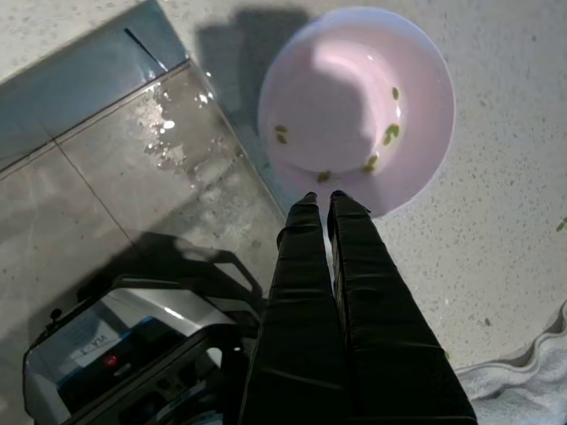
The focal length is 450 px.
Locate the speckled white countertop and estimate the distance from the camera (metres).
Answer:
(543, 116), 0.330 metres

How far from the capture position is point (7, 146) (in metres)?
0.276

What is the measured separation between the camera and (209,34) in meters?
0.274

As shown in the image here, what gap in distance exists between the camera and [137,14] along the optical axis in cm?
26.9

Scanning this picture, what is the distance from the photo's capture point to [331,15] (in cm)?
24.3

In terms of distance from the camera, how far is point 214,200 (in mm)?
306

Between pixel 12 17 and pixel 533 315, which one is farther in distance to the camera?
pixel 533 315

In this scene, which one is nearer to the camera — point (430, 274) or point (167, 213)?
point (167, 213)

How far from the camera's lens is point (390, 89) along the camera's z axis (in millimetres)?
296

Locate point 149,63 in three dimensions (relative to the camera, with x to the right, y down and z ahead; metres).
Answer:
(-0.082, -0.091, 0.279)

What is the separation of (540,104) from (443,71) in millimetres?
120

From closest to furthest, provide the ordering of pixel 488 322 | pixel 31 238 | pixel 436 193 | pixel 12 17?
pixel 12 17, pixel 31 238, pixel 436 193, pixel 488 322

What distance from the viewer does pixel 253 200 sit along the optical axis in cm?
31.0

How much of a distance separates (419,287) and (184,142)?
205 mm

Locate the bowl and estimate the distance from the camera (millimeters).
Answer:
(357, 102), 299 millimeters

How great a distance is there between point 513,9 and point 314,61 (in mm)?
149

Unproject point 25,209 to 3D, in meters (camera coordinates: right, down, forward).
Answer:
(-0.164, -0.002, 0.286)

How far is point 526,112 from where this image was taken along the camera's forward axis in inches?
12.85

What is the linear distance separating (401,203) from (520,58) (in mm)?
151
